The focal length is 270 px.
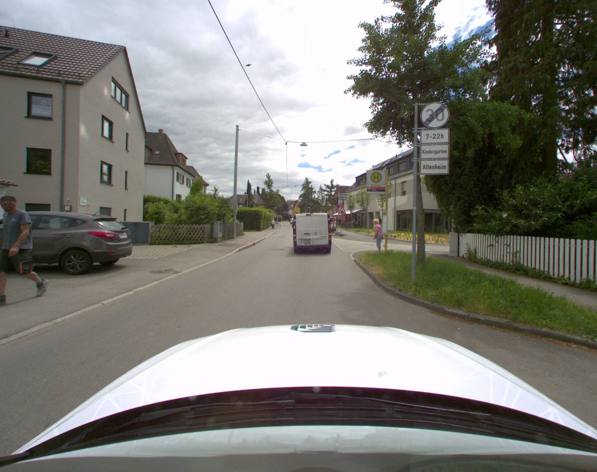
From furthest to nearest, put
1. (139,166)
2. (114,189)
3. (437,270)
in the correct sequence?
(139,166), (114,189), (437,270)

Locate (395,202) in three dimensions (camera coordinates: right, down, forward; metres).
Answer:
(12.67, -4.36, 34.80)

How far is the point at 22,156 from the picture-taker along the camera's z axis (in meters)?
14.0

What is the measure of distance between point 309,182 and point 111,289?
236ft

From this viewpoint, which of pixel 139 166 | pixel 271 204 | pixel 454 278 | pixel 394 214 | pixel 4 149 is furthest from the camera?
pixel 271 204

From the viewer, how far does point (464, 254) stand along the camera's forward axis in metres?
11.3

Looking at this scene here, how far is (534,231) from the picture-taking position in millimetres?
7929

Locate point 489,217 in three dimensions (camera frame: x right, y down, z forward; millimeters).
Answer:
(6716, -640, 9297)

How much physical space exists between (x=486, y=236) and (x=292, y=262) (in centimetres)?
709

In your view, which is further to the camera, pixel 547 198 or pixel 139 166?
pixel 139 166

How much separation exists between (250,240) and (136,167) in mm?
11236

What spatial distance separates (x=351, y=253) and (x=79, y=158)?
1485 cm

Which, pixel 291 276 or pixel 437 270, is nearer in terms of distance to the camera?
pixel 437 270

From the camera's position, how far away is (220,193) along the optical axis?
19.7 metres

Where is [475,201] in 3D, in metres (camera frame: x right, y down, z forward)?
(7.40, -1.41, 11.08)

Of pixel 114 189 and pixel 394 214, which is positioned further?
pixel 394 214

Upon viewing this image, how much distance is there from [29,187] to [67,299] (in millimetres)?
12841

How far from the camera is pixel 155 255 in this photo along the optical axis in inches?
467

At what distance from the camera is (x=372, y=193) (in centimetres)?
1039

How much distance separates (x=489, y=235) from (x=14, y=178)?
2149cm

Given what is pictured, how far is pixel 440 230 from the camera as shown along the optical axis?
32.1 m

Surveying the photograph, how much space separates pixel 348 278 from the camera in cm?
746

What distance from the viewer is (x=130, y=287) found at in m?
6.60
